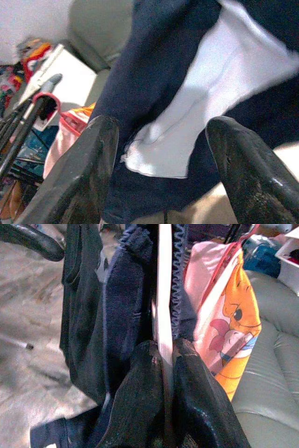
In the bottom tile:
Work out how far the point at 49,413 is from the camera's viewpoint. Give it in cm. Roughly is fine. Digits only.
75

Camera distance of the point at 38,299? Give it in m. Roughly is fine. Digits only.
1.25

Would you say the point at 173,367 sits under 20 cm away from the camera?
yes

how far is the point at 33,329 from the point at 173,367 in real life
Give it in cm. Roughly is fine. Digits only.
117

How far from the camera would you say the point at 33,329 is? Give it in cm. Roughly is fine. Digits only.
104

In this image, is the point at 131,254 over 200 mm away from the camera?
no

